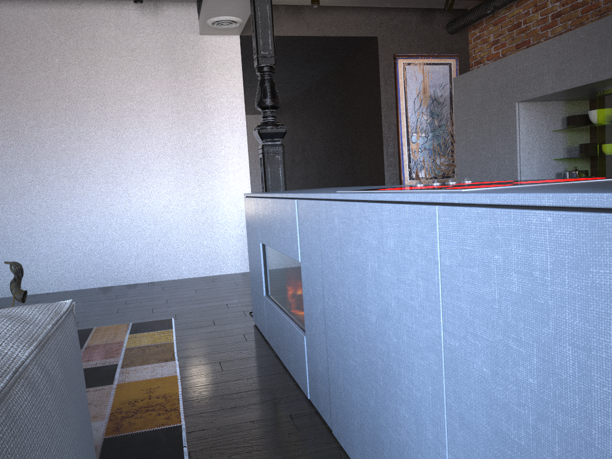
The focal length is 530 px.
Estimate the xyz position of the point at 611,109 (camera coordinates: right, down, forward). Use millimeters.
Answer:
(2176, -879, 3780)

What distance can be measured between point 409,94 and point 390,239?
496 cm

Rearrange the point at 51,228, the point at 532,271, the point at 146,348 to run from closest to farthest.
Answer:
the point at 532,271, the point at 146,348, the point at 51,228

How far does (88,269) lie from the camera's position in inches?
203

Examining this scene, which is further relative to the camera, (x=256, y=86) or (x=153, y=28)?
(x=256, y=86)

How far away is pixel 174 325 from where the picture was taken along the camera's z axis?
3512mm

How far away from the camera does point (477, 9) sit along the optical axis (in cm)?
535

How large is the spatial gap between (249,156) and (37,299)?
7036 mm

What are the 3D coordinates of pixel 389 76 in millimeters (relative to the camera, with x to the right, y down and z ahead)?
(915, -1714, 5817)

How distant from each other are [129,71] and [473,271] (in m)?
4.95

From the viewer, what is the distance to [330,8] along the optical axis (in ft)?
18.3

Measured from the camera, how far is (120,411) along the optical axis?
2.14 metres

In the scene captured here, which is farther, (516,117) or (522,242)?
(516,117)

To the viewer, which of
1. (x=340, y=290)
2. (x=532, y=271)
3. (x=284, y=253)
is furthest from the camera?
(x=284, y=253)

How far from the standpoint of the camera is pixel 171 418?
2.04m

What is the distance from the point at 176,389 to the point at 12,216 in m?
3.49

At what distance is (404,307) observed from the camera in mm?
1170

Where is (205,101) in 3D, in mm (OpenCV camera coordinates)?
(-1006, -1317, 5326)

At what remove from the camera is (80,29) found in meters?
4.98

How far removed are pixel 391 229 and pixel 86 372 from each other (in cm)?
206

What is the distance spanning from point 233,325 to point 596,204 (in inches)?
117

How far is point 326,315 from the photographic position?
5.81 ft

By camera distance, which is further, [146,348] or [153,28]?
[153,28]
